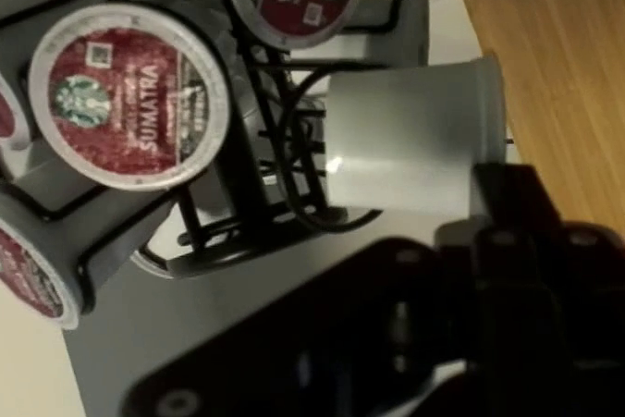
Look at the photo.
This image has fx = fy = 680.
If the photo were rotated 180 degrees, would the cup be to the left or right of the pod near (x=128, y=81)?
left
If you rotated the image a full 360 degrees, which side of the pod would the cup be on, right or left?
right
